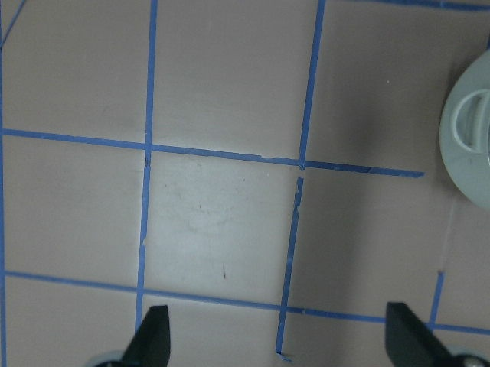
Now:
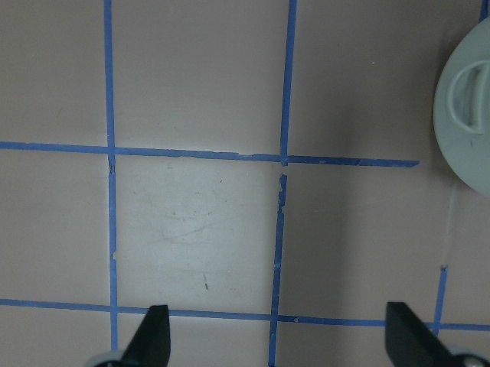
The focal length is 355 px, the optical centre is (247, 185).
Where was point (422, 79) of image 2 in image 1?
[431, 99]
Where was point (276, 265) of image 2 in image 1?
[288, 260]
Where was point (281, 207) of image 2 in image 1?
[296, 207]
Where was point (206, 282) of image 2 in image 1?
[224, 271]
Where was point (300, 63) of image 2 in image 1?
[322, 78]
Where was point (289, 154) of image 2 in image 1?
[306, 159]
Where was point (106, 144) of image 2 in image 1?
[143, 141]
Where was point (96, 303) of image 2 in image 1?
[123, 284]
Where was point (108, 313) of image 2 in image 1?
[135, 294]
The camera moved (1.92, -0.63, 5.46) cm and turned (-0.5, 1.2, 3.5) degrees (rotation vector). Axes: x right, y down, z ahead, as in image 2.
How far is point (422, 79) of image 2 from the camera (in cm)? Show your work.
Match in image 1: (431, 99)
Lens distortion: small
Corrected for the turn = (431, 99) rotated by (0.5, -1.2, -3.5) degrees = (416, 86)
Shift in y = 86 − 79 = 7 px, too small to triangulate
Estimated depth ≈ 46.3 cm
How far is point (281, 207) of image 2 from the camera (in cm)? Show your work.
Match in image 1: (296, 207)
Lens distortion: small
Corrected for the turn = (296, 207) rotated by (0.5, -1.2, -3.5) degrees = (290, 201)
Shift in x = 290 − 281 = 9 px, too small to triangulate
Estimated depth ≈ 49.6 cm
